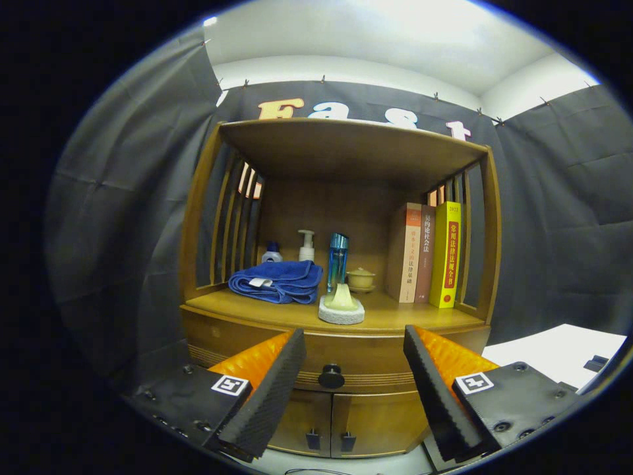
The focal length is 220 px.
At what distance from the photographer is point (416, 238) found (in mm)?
491

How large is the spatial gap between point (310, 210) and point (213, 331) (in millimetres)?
513

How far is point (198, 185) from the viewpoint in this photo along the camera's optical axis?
36.0 centimetres

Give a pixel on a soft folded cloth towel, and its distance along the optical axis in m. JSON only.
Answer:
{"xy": [277, 280], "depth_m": 0.450}

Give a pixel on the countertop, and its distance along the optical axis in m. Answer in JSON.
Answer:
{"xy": [399, 316], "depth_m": 0.362}

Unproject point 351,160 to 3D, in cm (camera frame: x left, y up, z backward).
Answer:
(-8.4, 22.7, -51.8)

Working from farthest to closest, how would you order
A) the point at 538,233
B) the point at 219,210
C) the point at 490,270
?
1. the point at 538,233
2. the point at 219,210
3. the point at 490,270

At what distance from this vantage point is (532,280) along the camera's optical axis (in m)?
0.84

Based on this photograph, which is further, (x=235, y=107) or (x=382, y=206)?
(x=235, y=107)

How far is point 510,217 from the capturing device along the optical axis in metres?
0.91

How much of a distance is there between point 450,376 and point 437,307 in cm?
42.3

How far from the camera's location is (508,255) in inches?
34.61

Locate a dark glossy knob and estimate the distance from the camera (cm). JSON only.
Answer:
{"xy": [331, 377], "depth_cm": 26.1}

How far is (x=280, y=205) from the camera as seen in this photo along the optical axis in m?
0.71

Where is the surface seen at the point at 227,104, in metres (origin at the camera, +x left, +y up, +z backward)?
(0.648, 1.007, -1.083)

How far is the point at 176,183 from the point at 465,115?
6.275 feet

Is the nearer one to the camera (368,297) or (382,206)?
(368,297)

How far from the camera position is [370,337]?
0.29 meters

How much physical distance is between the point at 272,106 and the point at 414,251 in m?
1.24

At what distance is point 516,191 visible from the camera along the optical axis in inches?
36.50
